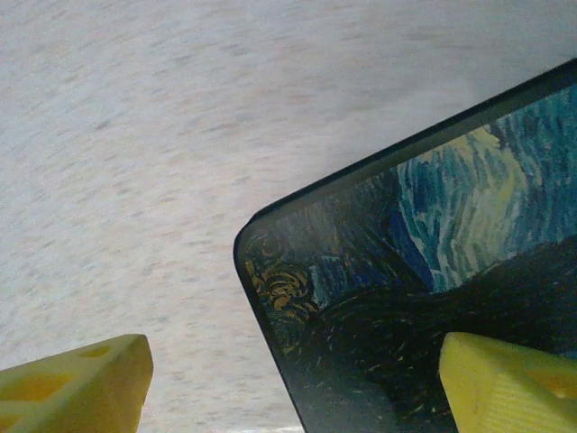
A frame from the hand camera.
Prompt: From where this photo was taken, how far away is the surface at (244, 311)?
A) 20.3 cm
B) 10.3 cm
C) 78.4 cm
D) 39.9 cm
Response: A)

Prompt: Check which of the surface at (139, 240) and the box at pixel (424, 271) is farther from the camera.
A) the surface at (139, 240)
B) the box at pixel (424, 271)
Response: A)

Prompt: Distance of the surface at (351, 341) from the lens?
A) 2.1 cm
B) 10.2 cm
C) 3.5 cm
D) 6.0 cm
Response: B)

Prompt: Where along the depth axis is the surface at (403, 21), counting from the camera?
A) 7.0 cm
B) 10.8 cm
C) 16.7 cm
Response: C)

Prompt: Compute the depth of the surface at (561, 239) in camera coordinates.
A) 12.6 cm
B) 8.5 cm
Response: B)

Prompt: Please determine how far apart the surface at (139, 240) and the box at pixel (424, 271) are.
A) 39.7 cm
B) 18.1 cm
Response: B)

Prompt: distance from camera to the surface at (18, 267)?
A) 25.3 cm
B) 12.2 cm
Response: A)

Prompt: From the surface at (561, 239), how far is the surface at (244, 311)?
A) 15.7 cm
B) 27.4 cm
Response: A)

